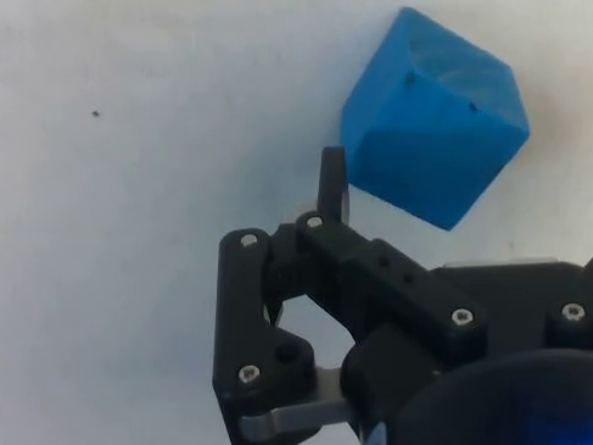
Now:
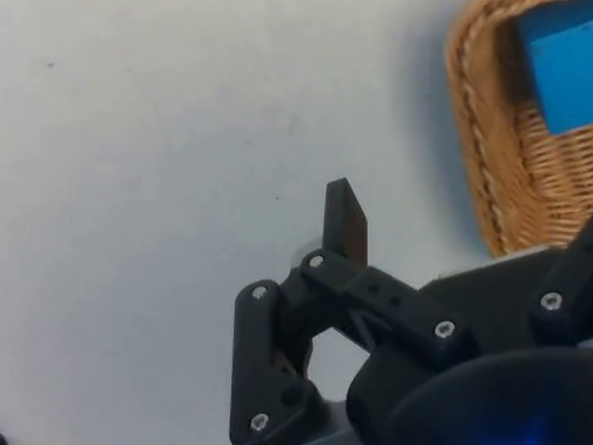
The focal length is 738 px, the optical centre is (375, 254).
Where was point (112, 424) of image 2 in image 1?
out of view
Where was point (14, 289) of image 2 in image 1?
out of view
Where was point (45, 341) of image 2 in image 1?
out of view
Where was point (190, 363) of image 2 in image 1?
out of view
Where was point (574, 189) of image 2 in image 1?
out of view
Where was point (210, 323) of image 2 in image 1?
out of view
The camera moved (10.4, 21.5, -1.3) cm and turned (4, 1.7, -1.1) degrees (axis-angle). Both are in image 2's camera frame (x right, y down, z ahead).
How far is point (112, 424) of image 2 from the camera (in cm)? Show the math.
Same point in image 1: out of view, so can't triangulate
Depth ≈ 60.3 cm
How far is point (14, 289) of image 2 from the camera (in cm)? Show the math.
Same point in image 1: out of view, so can't triangulate
Depth ≈ 51.8 cm
